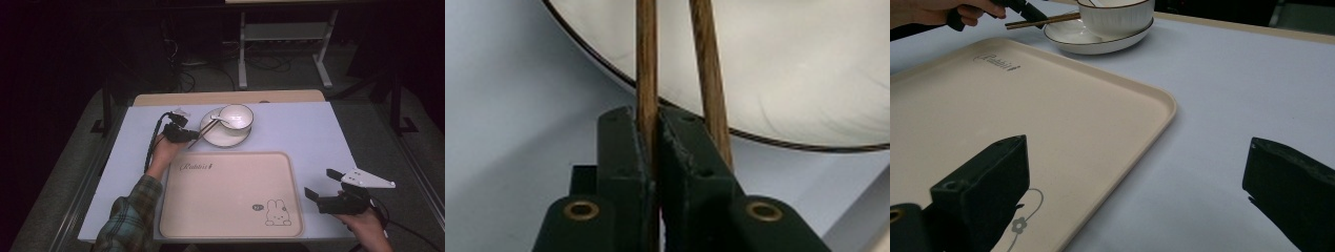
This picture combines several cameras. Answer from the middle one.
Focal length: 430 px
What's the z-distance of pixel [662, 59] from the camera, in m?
around 0.149 m

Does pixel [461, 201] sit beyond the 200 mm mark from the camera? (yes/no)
no

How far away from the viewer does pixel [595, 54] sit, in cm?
around 10.4 cm

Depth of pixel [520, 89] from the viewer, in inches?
around 5.4 in

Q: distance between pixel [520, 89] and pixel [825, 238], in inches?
around 4.3 in

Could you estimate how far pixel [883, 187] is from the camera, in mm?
around 155 mm

